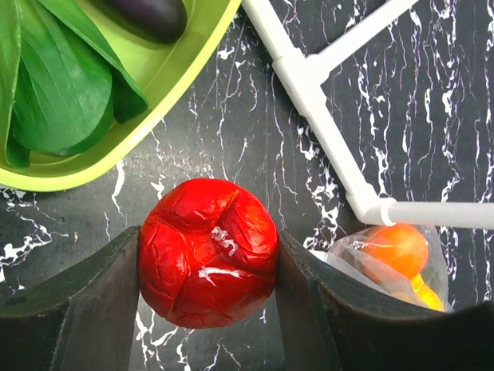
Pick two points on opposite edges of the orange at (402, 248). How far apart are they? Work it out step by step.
True size ≈ 7.3 cm
Endpoints: (373, 230), (425, 262)
Apparent size = sqrt((425 - 373)^2 + (262 - 230)^2) = 61 px
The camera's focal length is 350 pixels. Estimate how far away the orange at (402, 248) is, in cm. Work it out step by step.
Depth = focal length * true size / apparent size = 350 * 7.3 / 61 = 41.9 cm
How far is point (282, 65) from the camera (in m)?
0.366
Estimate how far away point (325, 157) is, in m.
0.424
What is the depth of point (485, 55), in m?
0.596
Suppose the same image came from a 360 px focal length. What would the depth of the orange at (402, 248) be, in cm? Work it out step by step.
Depth = focal length * true size / apparent size = 360 * 7.3 / 61 = 43.1 cm
